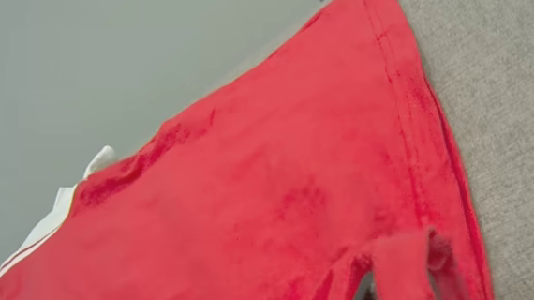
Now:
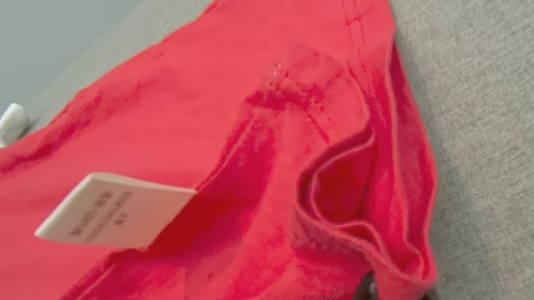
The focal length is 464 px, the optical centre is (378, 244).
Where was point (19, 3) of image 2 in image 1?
[105, 72]
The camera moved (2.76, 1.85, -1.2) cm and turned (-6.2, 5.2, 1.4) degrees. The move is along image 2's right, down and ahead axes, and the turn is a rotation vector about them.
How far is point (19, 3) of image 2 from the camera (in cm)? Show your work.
Same point in image 1: (105, 72)
Lens distortion: too large to triangulate
Estimated depth: about 61.8 cm
